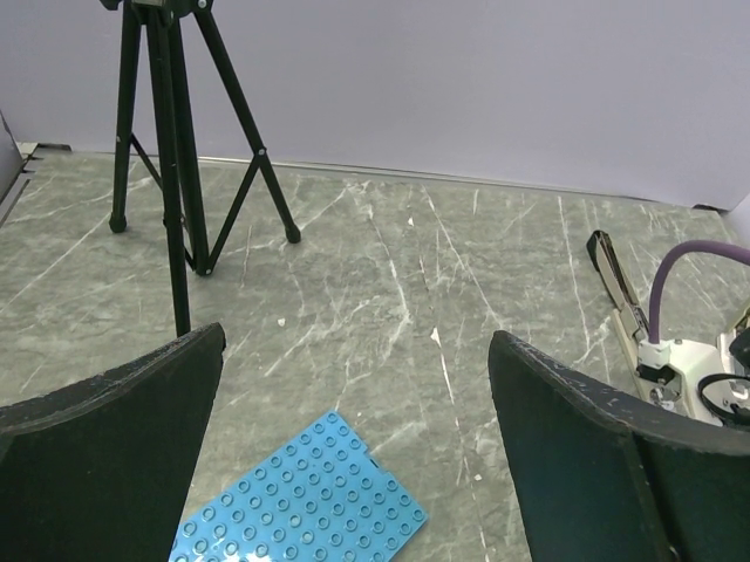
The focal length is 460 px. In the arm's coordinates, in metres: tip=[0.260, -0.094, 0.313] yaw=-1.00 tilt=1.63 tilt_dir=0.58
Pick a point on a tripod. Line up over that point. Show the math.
Tripod: pixel (168, 84)
Where the gripper would land: (292, 547)
Offset right in the image ~ -0.138 m
Offset up in the image ~ 0.238 m
Image right, in the arm's axes = (cos(yaw), sin(yaw)) = (cos(-1.00), sin(-1.00)) = (0.540, -0.841)
Image up, in the arm's axes = (-sin(yaw), cos(yaw)) = (0.841, 0.540)
Move = offset right * image right + offset up * image up = -0.138 * (0.540, -0.841) + 0.238 * (0.841, 0.540) = (0.126, 0.245) m
Target = tip + move = (0.260, -0.094) + (0.126, 0.245) = (0.386, 0.151) m
Length of the move = sqrt(0.126**2 + 0.245**2) = 0.276 m
Lined up before moving (within 0.02 m)? 0.276 >= 0.02, so no
